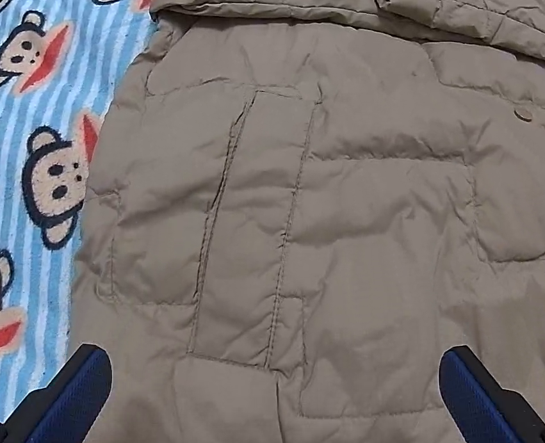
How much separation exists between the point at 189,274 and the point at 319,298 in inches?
2.46

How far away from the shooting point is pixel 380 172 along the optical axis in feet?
0.654

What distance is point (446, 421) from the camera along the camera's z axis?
0.159 m

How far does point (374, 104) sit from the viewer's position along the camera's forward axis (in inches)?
8.49

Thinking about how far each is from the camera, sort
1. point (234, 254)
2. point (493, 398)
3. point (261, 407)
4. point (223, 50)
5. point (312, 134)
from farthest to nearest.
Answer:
point (223, 50) → point (312, 134) → point (234, 254) → point (261, 407) → point (493, 398)

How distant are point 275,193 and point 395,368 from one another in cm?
10.3

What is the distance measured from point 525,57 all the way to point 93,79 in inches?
13.45

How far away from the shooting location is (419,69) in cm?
23.6

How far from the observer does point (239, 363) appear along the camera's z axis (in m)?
0.171

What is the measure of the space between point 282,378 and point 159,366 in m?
0.057

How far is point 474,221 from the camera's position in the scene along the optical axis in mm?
193

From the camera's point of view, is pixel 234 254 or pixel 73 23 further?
pixel 73 23

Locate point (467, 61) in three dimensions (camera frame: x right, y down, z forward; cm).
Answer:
(14.1, -11.7, 24.6)

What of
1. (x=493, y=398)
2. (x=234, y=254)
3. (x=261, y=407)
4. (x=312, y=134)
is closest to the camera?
(x=493, y=398)

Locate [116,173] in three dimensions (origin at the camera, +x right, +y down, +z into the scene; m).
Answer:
(-0.083, -0.026, 0.197)

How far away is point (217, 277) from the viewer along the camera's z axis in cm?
18.3

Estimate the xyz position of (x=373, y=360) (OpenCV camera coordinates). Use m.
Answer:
(0.046, 0.063, 0.168)

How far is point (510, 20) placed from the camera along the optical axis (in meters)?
0.250

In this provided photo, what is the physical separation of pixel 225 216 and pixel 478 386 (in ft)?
0.456

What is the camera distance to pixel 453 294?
18.0cm

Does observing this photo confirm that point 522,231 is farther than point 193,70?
No

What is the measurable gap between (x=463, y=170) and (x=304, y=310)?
11.9 centimetres

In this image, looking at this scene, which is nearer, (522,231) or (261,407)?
(261,407)
